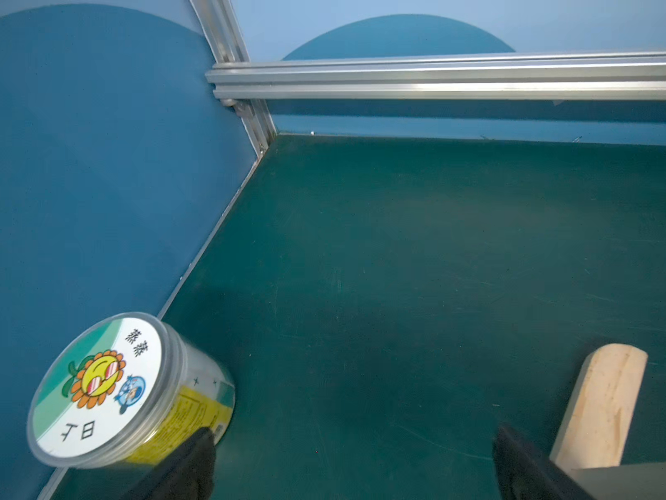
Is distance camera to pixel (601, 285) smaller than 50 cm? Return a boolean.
True
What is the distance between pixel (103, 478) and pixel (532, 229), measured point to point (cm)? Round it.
42 cm.
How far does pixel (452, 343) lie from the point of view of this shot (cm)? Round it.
22 cm.
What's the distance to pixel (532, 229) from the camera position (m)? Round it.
0.26 m.
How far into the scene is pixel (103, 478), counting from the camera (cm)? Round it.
22 cm.
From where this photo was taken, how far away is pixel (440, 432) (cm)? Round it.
19 cm.
